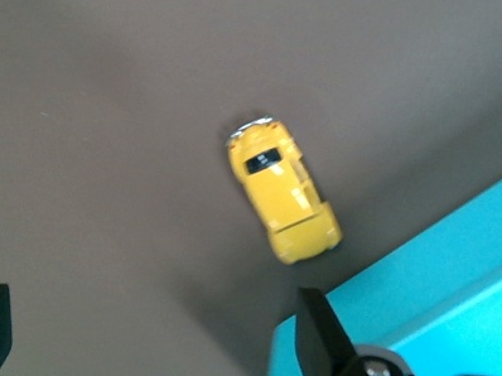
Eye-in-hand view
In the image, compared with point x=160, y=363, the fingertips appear higher.
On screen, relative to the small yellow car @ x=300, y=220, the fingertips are lower.
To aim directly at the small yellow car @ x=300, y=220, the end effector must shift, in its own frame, down.
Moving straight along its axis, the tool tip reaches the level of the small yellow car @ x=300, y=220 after 17.1 centimeters.
